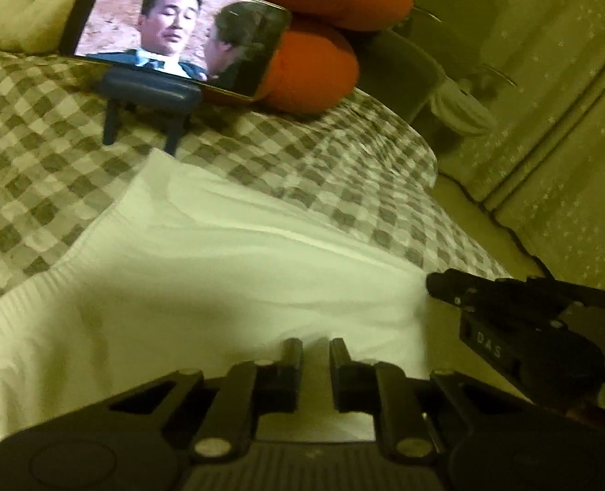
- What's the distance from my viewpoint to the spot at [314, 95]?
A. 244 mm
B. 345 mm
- B
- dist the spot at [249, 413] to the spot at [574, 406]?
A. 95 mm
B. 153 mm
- B
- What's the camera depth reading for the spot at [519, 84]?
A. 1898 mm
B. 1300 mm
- B
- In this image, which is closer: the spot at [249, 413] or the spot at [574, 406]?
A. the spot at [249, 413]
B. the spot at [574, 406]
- A
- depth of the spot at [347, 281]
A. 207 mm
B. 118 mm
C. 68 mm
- A
